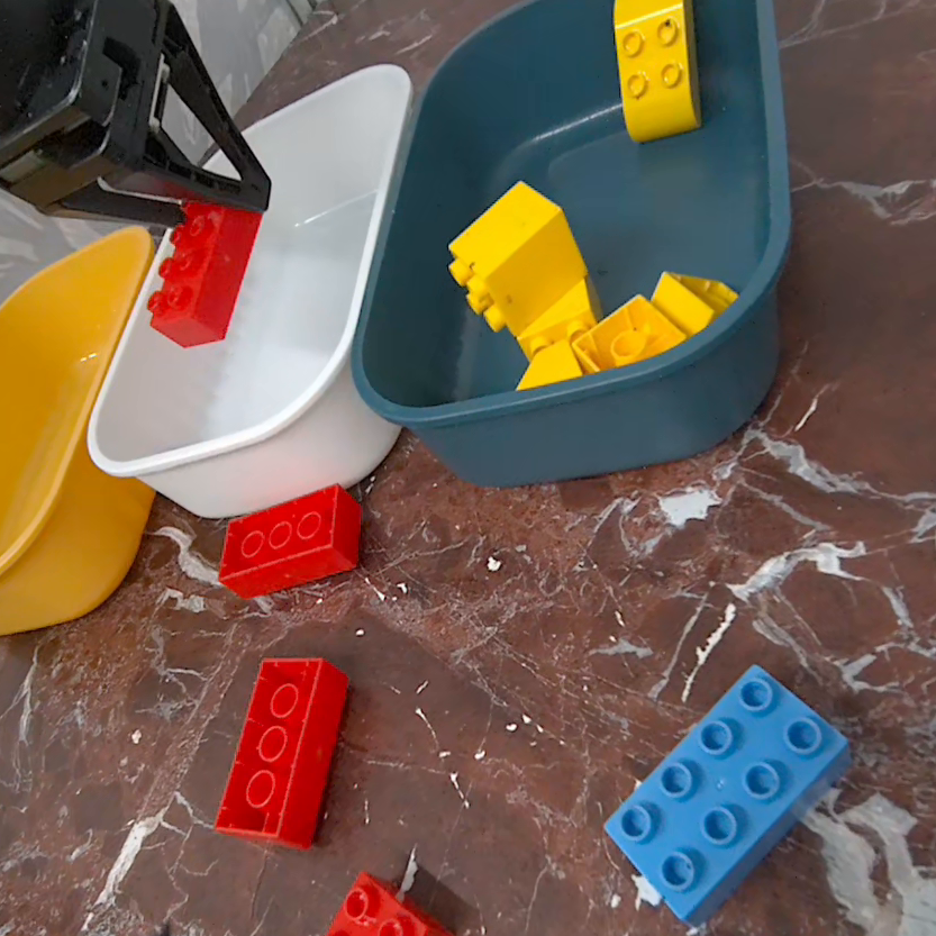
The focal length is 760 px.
For the blue lego at (706, 817) versus the yellow brick at (653, 8) in the camera frame, the vertical direction is down.
With the camera unmoved, the horizontal direction the yellow brick at (653, 8) must move in to be centred is left.
Pushing the blue lego at (706, 817) to the yellow brick at (653, 8) moves it, in depth from the camera, farther
